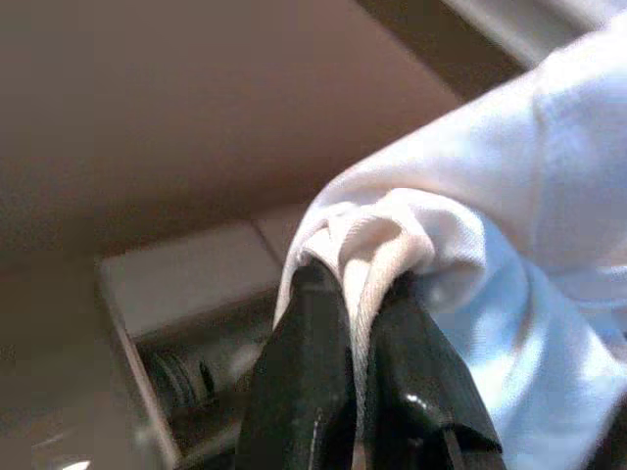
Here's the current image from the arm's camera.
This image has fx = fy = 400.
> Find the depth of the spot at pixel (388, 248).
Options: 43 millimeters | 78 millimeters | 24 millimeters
78 millimeters
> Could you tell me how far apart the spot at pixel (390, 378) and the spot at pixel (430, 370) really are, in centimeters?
0.6 centimeters
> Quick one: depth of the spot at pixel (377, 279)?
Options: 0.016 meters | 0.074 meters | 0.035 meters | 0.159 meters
0.074 meters
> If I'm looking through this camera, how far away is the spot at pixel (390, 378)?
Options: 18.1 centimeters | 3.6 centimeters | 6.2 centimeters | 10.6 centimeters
6.2 centimeters
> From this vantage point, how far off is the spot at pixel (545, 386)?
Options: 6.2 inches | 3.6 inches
3.6 inches
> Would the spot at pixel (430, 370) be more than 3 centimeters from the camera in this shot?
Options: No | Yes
Yes
